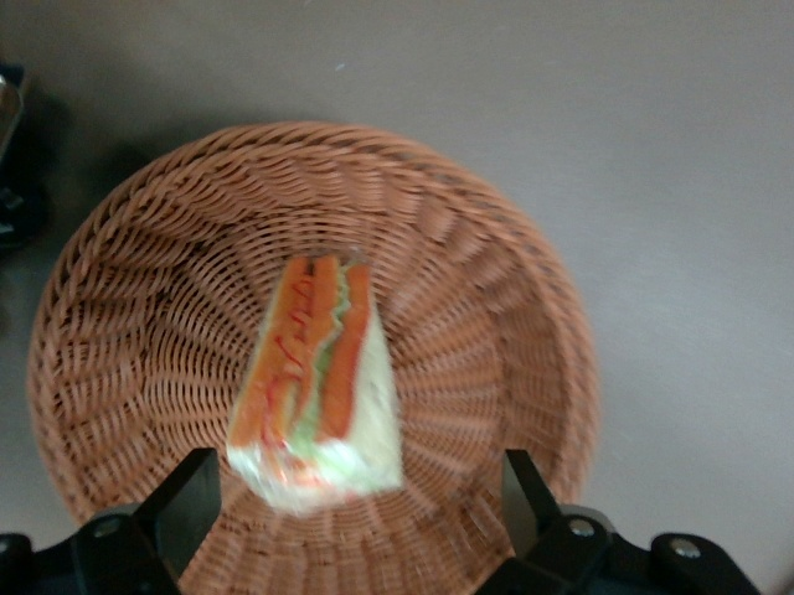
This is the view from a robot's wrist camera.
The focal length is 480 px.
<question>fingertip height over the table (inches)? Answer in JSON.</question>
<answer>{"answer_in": 5.4}</answer>
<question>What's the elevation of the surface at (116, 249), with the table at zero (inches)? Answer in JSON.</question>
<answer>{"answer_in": 1.8}</answer>
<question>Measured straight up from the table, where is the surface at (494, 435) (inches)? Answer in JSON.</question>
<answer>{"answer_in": 0.6}</answer>
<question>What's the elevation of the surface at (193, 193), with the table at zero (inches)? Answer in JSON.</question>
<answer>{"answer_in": 1.7}</answer>
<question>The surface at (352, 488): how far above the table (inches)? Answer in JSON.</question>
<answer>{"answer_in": 4.7}</answer>
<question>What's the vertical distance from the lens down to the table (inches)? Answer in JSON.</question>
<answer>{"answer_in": 11.2}</answer>
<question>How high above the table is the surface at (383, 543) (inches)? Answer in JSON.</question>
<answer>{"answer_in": 0.7}</answer>
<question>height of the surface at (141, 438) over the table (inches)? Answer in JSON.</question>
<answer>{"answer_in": 0.7}</answer>
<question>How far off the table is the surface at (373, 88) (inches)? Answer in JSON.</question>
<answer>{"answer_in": 0.0}</answer>
